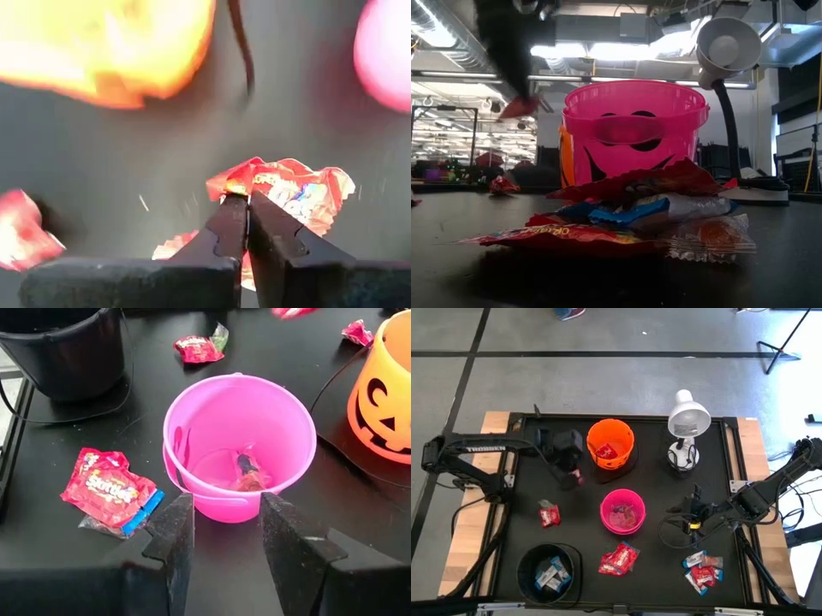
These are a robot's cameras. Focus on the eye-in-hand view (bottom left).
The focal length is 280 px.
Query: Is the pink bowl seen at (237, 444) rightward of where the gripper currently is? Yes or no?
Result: Yes.
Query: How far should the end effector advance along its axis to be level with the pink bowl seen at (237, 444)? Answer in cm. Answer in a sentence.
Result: Along the tool axis, the pink bowl seen at (237, 444) sits beyond the tool tip by 25.8 cm.
